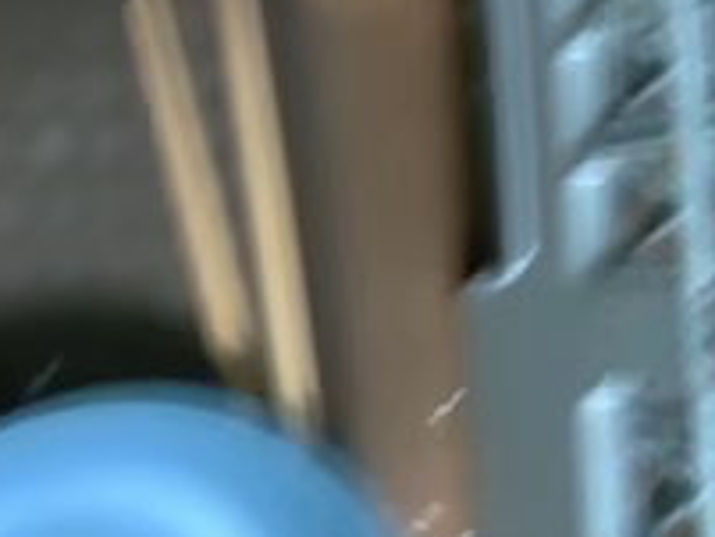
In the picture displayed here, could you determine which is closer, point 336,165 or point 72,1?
point 72,1

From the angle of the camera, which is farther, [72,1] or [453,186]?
[453,186]

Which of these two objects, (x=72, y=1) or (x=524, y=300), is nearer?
(x=72, y=1)

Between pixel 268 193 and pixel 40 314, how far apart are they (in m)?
0.087

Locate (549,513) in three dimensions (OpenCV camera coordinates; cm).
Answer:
(6.1, 8.1, 39.7)

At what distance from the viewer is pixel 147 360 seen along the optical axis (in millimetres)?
354

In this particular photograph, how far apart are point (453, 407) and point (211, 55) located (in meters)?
0.152

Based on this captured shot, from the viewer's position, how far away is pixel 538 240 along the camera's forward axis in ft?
1.281

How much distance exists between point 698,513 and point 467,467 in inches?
3.75

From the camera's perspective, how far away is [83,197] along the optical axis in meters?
0.345

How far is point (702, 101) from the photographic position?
349mm

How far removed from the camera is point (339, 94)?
40.1cm

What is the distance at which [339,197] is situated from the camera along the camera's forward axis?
0.399m

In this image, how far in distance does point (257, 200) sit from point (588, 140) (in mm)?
105

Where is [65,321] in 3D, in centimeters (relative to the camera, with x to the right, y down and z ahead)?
(-8.8, 1.6, 34.0)

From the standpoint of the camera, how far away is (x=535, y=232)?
1.286ft

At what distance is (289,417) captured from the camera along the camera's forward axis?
380 mm

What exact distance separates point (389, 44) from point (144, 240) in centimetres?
11.8

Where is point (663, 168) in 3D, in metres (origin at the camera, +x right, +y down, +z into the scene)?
(0.087, -0.029, 0.358)

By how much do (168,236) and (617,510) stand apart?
0.165 metres

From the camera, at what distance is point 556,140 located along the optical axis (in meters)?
0.382
